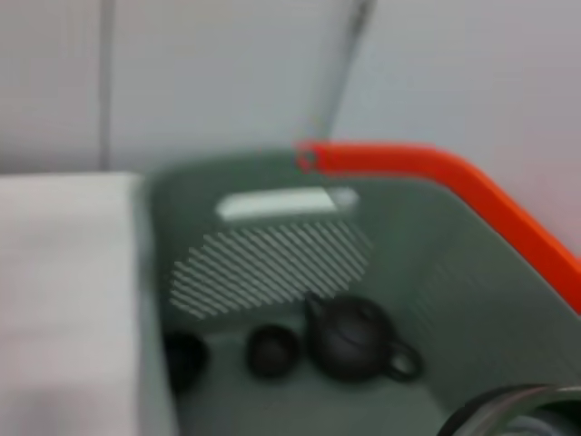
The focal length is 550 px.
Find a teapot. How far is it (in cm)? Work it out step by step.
Location: (356, 341)
Edge pixels: (363, 381), (364, 299)
Size in pixels = sqrt((364 - 363)^2 + (381 - 299)^2) = 82 px
Actual size ≈ 6.6 cm
Depth = focal length * actual size / size in pixels = 550 * 6.6 / 82 = 44.3 cm
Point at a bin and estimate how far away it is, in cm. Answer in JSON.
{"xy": [271, 272], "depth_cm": 45.1}
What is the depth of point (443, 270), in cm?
44.1
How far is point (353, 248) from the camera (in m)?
0.465
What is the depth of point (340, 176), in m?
0.409
